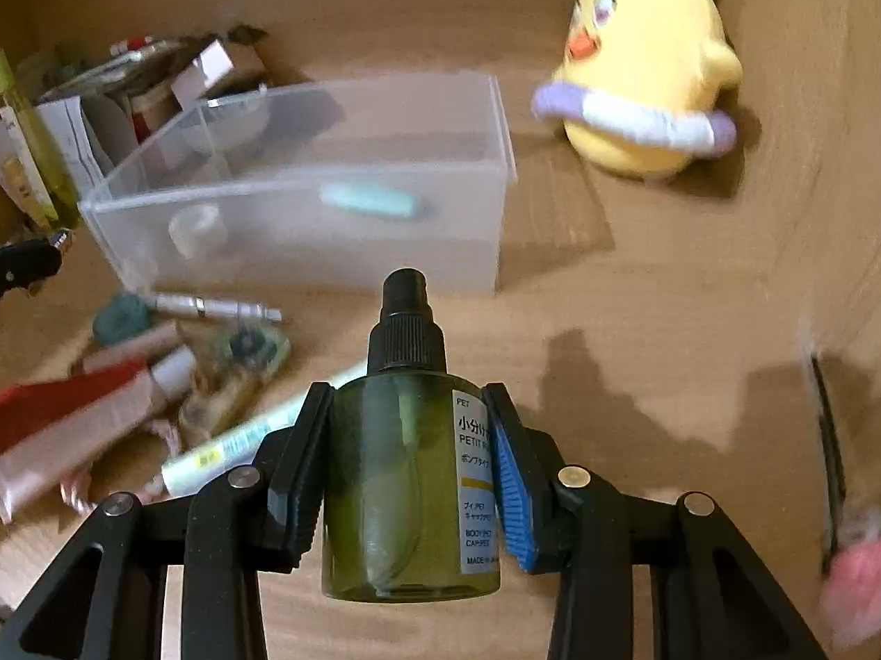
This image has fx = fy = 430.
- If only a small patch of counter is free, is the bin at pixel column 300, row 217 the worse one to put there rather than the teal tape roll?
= yes
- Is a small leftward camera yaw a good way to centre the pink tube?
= yes
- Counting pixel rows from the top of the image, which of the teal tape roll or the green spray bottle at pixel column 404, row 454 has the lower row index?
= the teal tape roll
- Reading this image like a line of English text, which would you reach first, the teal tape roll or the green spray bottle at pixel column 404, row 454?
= the teal tape roll
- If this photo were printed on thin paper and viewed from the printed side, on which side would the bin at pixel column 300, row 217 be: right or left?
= left
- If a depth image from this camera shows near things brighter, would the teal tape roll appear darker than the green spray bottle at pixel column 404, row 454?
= yes
